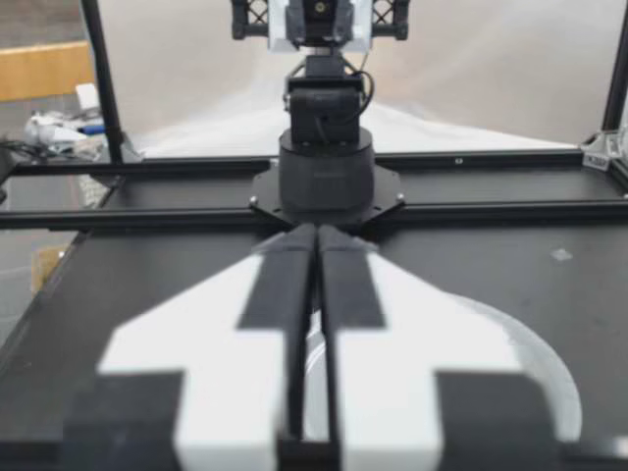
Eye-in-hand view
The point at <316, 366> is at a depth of 57 cm.
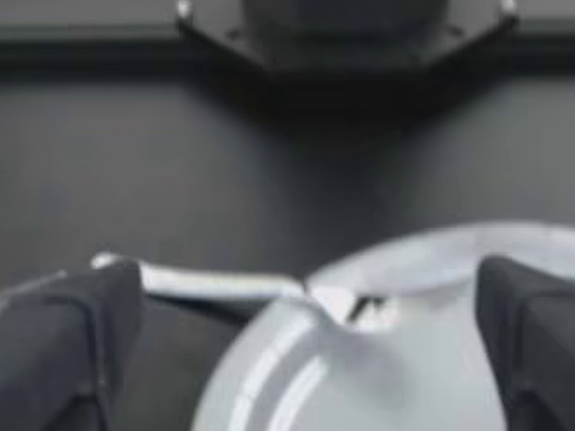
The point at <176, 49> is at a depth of 67 cm.
